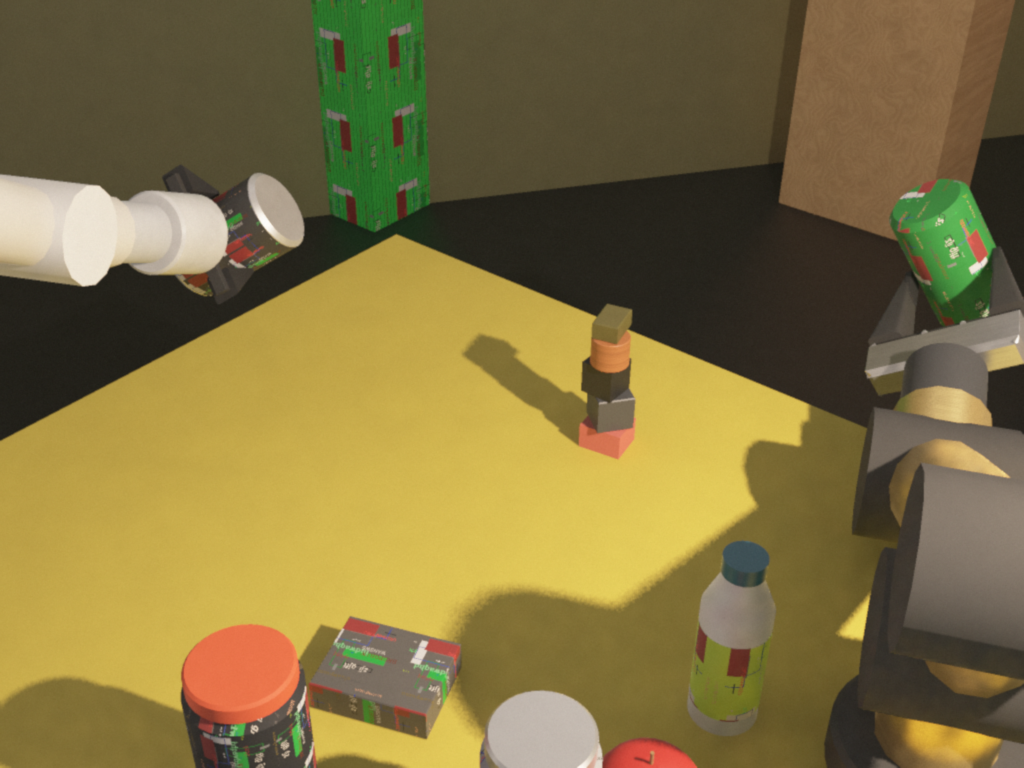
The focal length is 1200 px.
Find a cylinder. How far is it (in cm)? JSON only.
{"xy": [610, 354], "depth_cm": 103.5}
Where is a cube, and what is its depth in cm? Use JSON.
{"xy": [604, 381], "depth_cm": 105.4}
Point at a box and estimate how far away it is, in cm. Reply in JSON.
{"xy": [386, 676], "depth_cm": 84.7}
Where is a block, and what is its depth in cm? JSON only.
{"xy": [611, 324], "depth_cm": 102.7}
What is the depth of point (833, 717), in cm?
81.1
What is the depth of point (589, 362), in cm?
105.9
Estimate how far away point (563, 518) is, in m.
1.025
